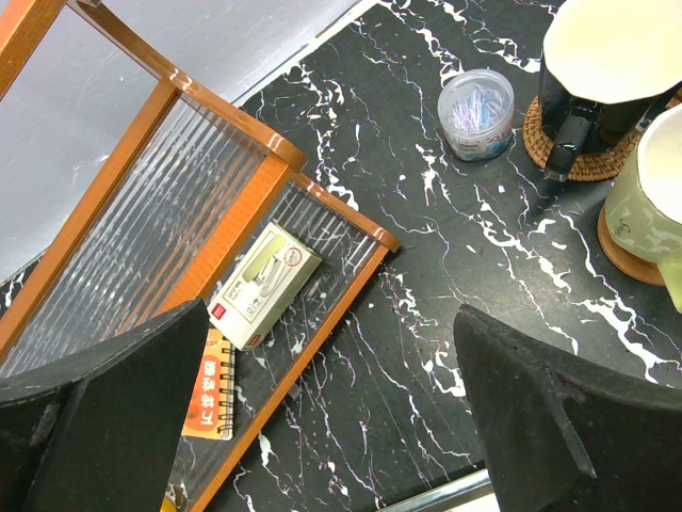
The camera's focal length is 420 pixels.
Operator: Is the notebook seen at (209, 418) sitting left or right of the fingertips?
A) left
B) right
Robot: A)
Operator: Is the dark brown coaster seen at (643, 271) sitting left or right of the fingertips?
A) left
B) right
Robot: B)
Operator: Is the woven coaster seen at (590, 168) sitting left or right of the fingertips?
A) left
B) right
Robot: B)
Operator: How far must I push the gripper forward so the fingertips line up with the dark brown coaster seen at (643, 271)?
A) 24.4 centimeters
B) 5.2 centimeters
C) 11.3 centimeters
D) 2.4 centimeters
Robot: C)
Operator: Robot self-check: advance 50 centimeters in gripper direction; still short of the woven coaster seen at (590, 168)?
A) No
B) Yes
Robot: A)
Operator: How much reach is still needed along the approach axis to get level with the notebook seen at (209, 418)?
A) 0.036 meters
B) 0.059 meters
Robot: B)
